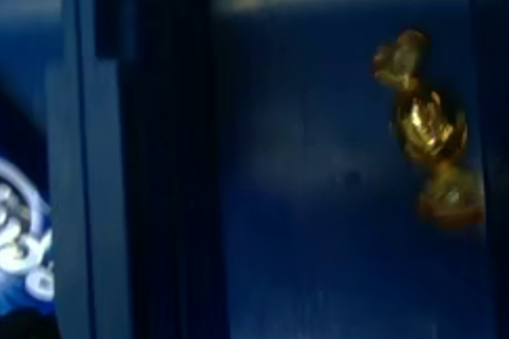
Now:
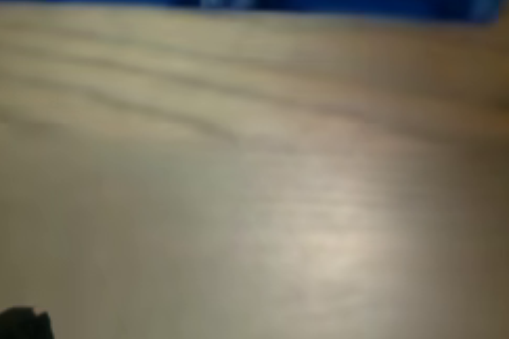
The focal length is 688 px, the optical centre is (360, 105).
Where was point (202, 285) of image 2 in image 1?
out of view
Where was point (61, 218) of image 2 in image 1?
out of view
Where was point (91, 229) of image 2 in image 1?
out of view
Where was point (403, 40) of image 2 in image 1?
out of view
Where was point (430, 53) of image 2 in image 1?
out of view
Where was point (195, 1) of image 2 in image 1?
out of view
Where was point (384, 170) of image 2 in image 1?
out of view
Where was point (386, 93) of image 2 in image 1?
out of view
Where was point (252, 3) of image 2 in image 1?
out of view
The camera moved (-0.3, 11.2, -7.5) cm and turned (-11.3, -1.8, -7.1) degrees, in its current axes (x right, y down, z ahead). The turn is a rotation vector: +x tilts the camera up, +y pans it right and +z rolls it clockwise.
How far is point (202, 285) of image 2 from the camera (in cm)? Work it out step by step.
Same point in image 1: out of view, so can't triangulate
Estimated depth ≈ 31.5 cm
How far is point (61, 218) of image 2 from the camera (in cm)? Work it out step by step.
Same point in image 1: out of view, so can't triangulate
Estimated depth ≈ 31.1 cm
